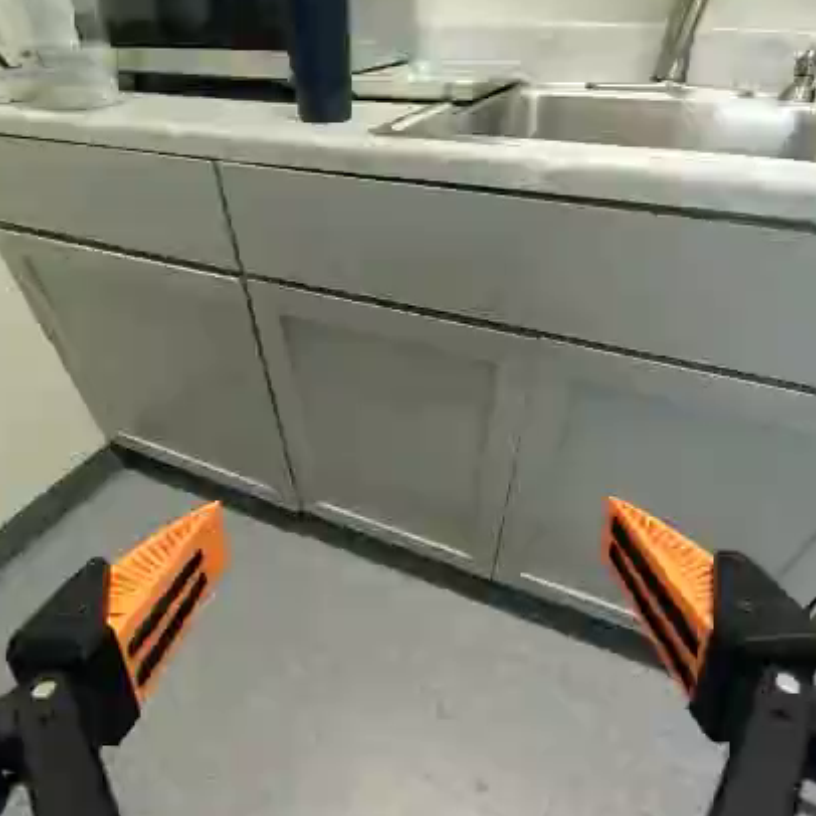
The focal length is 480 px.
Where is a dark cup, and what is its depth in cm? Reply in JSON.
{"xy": [318, 37], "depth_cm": 56.1}
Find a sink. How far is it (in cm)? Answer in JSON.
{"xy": [724, 129], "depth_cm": 76.4}
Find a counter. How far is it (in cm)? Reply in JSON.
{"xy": [181, 133], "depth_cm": 62.3}
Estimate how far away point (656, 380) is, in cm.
58.2
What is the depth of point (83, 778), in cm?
8.7
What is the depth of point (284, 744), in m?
0.845
